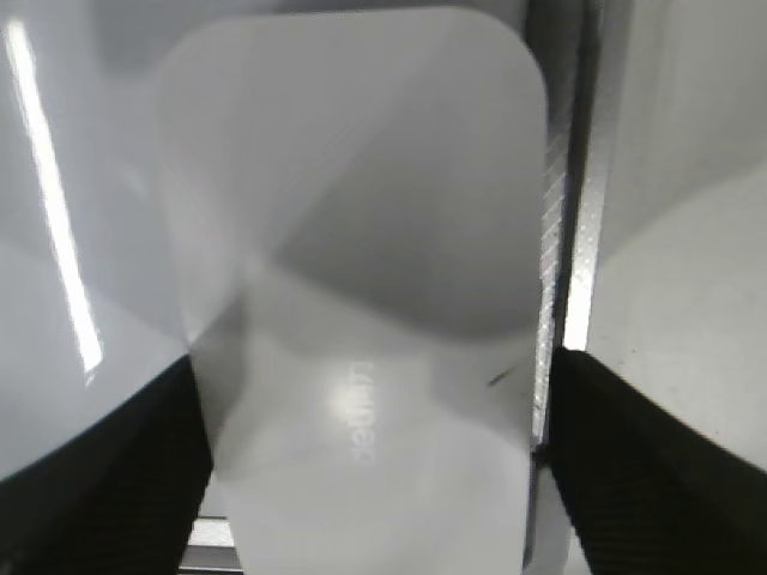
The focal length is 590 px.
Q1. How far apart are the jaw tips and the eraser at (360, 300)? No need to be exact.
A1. Roughly 1 inch.

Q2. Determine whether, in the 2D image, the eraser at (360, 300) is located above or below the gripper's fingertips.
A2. The eraser at (360, 300) appears above the gripper's fingertips in the 2D image.

